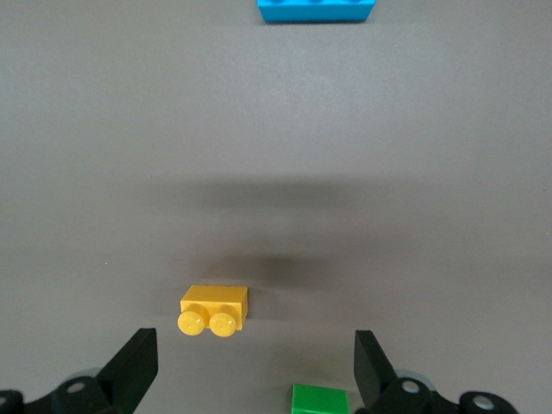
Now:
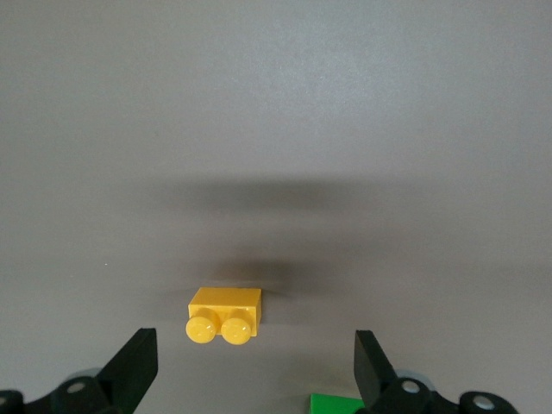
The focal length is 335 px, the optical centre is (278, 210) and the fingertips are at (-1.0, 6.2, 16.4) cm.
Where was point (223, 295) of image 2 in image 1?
[213, 292]
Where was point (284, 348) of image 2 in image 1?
[268, 340]
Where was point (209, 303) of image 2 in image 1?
[199, 299]
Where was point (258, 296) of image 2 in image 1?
[244, 293]
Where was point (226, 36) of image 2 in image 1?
[216, 60]
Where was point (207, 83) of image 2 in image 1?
[199, 100]
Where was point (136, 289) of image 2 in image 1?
[133, 286]
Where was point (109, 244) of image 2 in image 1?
[109, 244]
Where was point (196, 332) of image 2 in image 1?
[186, 325]
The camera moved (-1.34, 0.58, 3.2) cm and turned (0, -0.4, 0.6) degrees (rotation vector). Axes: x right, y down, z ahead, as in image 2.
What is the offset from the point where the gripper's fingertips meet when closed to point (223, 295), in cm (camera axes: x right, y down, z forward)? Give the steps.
Same point in image 1: (213, 292)
Lens distortion: small
Corrected for the turn = (213, 292) rotated by (0, 0.4, -0.6) degrees = (216, 293)
Disparity in x = 216 − 223 = -7 px, too small to triangulate
Depth by eye ≈ 31.9 cm
Right of the camera = (x − centre x) × depth / focal length = (223 − 278) × 31.9 / 335 = -5.2 cm
Down from the camera = (y − centre y) × depth / focal length = (295 − 210) × 31.9 / 335 = 8.1 cm
Offset = (right, down, depth) − fingertips = (-5.2, 8.1, 31.9) − (-1.0, 6.2, 16.4) = (-4.2, 1.9, 15.5) cm
Would closing now pinch that exact spot? no
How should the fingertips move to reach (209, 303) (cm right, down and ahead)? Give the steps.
Same point in image 1: (199, 299)
Lens distortion: small
Corrected for the turn = (199, 299) rotated by (0, 0.4, -0.6) degrees = (202, 300)
Disparity in x = 202 − 209 = -7 px, too small to triangulate
Depth by eye ≈ 30.4 cm
Right of the camera = (x − centre x) × depth / focal length = (209 − 278) × 30.4 / 335 = -6.3 cm
Down from the camera = (y − centre y) × depth / focal length = (303 − 210) × 30.4 / 335 = 8.4 cm
Offset = (right, down, depth) − fingertips = (-6.3, 8.4, 30.4) − (-1.0, 6.2, 16.4) = (-5.3, 2.2, 14.0) cm
Would closing now pinch that exact spot? no
